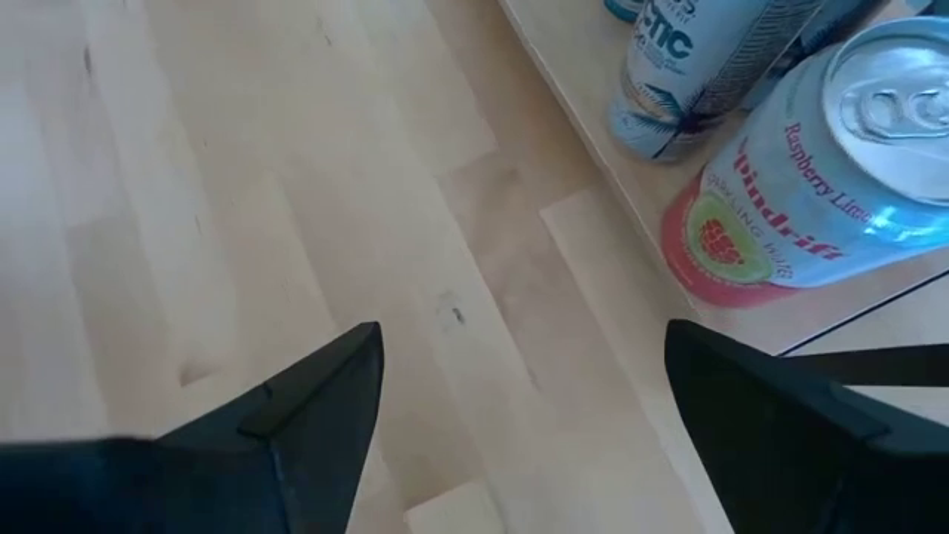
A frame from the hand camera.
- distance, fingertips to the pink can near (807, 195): 0.094 metres
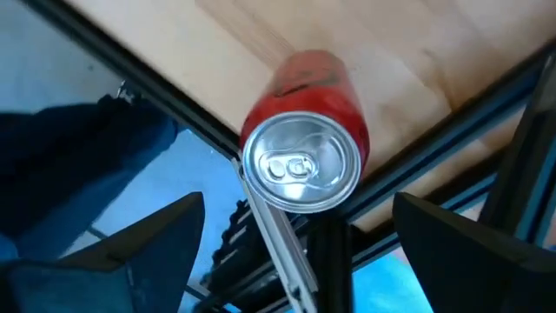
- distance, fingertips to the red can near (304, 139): 0.035 metres
